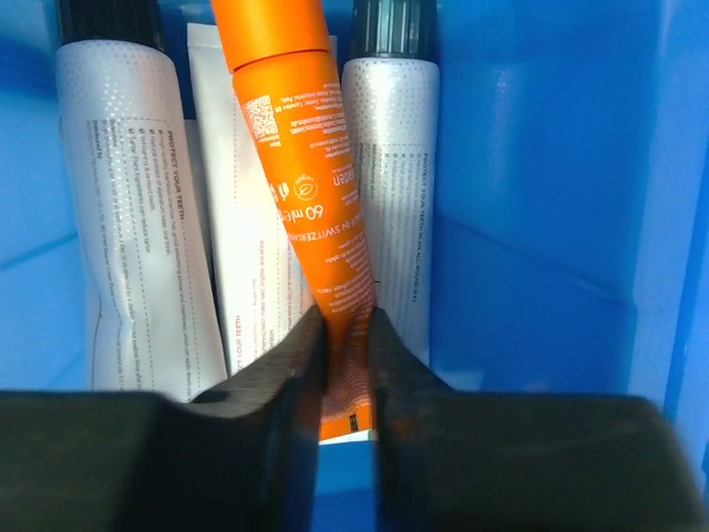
which one closer to camera, the orange toothpaste tube near (299,166) or pixel (584,28)?
a. pixel (584,28) b. the orange toothpaste tube near (299,166)
-> a
which one closer to camera, pixel (600,367) or pixel (420,269)?
a. pixel (600,367) b. pixel (420,269)
-> a
which one closer to camera, pixel (312,284) or pixel (513,194)?
a. pixel (312,284) b. pixel (513,194)
-> b
What depth would a depth sensor at the camera report for pixel (83,144)?
a. 19.4 in b. 9.7 in c. 38.6 in d. 4.9 in
-> d
Find the distance between pixel (513,353) and the camera.
a. 8.9 in b. 4.6 in
-> b
